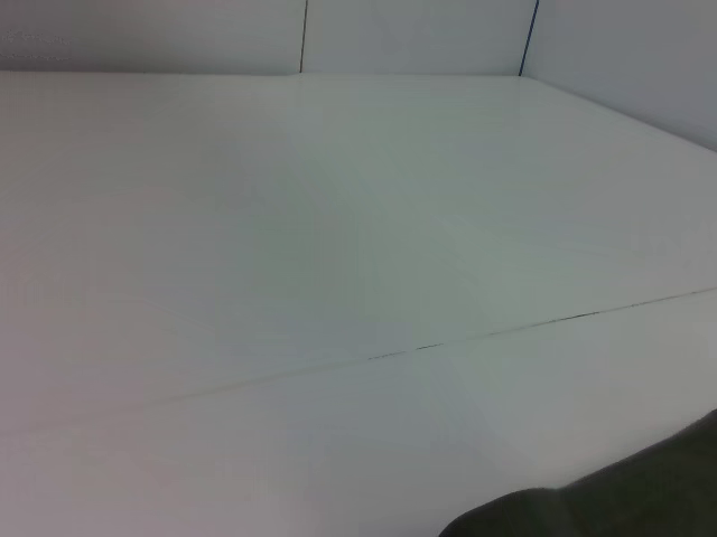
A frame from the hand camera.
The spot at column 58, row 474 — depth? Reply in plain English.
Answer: The spot at column 58, row 474 appears at a camera distance of 26 cm.
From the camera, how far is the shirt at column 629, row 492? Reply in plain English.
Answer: Seen from the camera, the shirt at column 629, row 492 lies at a depth of 28 cm.
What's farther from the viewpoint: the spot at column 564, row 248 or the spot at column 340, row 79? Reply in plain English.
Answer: Between the spot at column 564, row 248 and the spot at column 340, row 79, the more distant from the lens is the spot at column 340, row 79.
